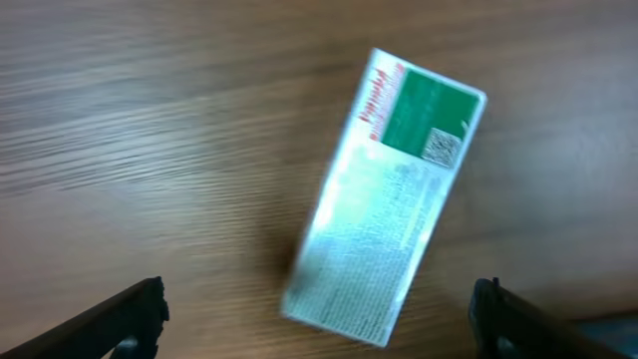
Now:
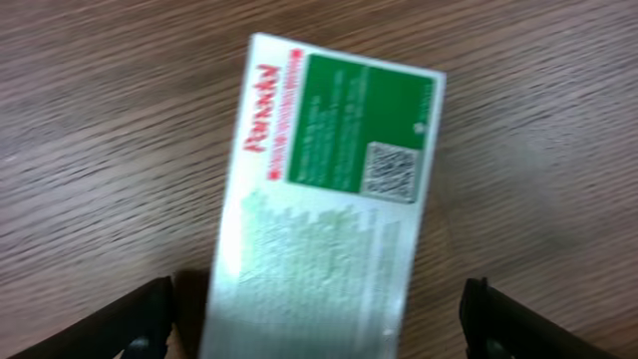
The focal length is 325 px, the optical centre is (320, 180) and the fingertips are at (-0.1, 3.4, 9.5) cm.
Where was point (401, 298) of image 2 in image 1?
[431, 225]
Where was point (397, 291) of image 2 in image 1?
[430, 220]
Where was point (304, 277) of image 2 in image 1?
[379, 200]
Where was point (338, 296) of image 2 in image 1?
[396, 215]
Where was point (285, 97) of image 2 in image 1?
[388, 91]
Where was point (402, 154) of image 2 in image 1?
[449, 138]
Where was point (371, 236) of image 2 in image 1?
[422, 184]
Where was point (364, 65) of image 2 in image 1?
[438, 80]
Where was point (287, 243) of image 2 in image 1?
[374, 179]
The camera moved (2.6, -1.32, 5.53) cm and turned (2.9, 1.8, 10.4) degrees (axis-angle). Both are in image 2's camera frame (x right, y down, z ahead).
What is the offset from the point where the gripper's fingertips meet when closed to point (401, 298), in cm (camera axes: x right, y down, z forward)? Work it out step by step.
In image 1: (431, 225)
Lens distortion: small
Without the rotation = (431, 225) rotated by (-2.9, -1.8, -10.4) degrees = (428, 221)
Parallax in y = 221 - 298 = -77 px
Pixels from centre = 221 - 180 = 41 px
Depth = (focal length * move down - pixels from centre * move ahead) / parallax = (325 * (-1.32) - 41 * 5.53) / (-77) = (-429 - 226.73) / (-77) = -655.73 / (-77) = 8.5 cm
Right of the camera = (x - centre x) * depth / focal length = (401 - 320) * 8.5 / 325 = 2.1 cm
Down from the camera = (y - centre y) * depth / focal length = (298 - 180) * 8.5 / 325 = 3.1 cm
Offset = (right, down, depth) - fingertips = (2.1, 3.1, 8.5) - (-0.1, 3.4, 9.5) = (2.2, -0.3, -1.0) cm
Between the fingers? maybe
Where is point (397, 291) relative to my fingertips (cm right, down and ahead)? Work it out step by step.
In image 1: (430, 220)
Lens distortion: small
Without the rotation = (430, 220) rotated by (-2.9, -1.8, -10.4) degrees = (426, 217)
Parallax in y = 217 - 291 = -74 px
Pixels from centre = 217 - 180 = 37 px
Depth = (focal length * move down - pixels from centre * move ahead) / parallax = (325 * (-1.32) - 37 * 5.53) / (-74) = (-429 - 204.61) / (-74) = -633.61 / (-74) = 8.6 cm
Right of the camera = (x - centre x) * depth / focal length = (397 - 320) * 8.6 / 325 = 2.0 cm
Down from the camera = (y - centre y) * depth / focal length = (291 - 180) * 8.6 / 325 = 2.9 cm
Offset = (right, down, depth) - fingertips = (2.0, 2.9, 8.6) - (-0.1, 3.4, 9.5) = (2.1, -0.5, -0.9) cm
Between the fingers? maybe
